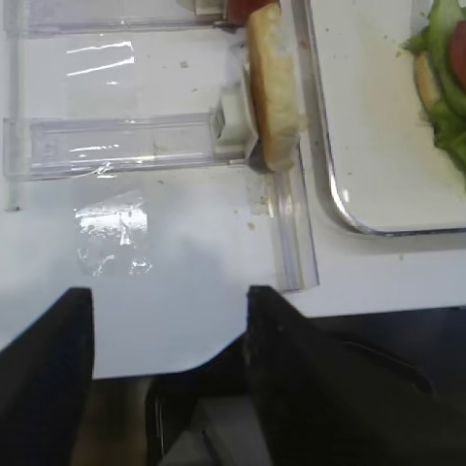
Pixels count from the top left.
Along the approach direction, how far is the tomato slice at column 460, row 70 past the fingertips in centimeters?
Approx. 19.7 cm
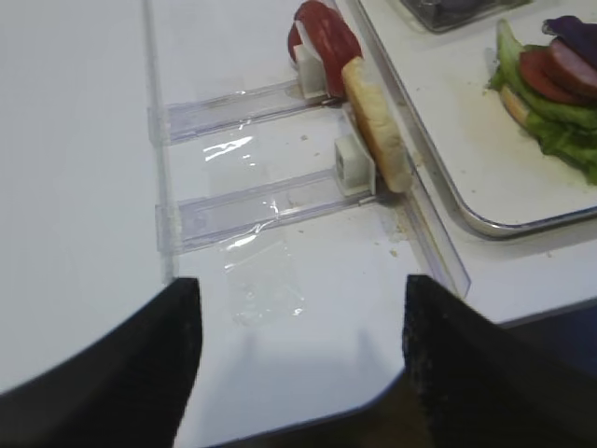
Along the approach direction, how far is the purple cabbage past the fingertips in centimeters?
Approx. 22.4 cm
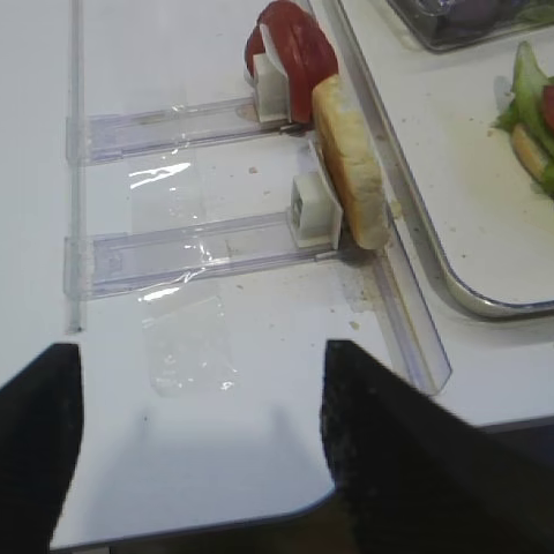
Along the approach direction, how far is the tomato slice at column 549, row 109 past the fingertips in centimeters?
Approx. 21.7 cm
